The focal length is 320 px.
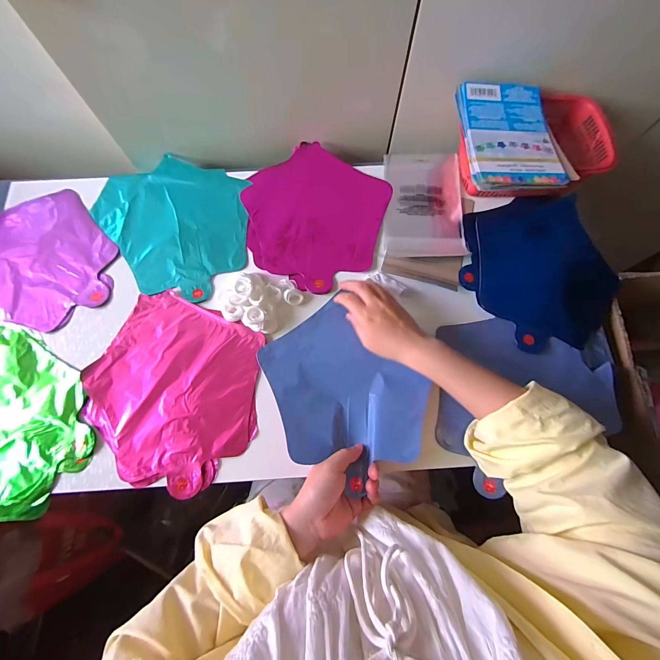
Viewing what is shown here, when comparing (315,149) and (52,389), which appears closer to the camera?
(52,389)

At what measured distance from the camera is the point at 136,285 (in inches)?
19.16

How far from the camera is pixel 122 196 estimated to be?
535mm

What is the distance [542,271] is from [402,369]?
0.925 feet

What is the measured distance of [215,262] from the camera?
0.496 metres

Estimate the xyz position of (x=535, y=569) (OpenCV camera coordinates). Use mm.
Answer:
(170, 199, 266)

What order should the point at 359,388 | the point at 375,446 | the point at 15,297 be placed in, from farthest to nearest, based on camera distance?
the point at 15,297
the point at 359,388
the point at 375,446

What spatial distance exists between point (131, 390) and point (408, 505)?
17.85 inches

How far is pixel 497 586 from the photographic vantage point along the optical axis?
0.887 feet

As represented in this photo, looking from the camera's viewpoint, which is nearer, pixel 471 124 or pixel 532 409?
pixel 532 409

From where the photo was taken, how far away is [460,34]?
0.535m

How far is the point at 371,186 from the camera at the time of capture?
0.519 m

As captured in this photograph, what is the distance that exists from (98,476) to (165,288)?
265 millimetres

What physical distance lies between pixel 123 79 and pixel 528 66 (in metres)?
0.661

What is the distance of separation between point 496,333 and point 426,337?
145 millimetres

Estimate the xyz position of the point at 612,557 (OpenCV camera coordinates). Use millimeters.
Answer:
(208, 168, 237)

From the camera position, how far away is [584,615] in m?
0.222

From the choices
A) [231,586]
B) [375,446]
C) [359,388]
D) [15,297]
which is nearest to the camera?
[231,586]

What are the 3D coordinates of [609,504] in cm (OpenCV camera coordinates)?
(22.9, 14.3, 26.3)

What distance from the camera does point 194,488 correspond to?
401 mm

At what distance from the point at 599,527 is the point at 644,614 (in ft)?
0.199

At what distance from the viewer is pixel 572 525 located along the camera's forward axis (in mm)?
274
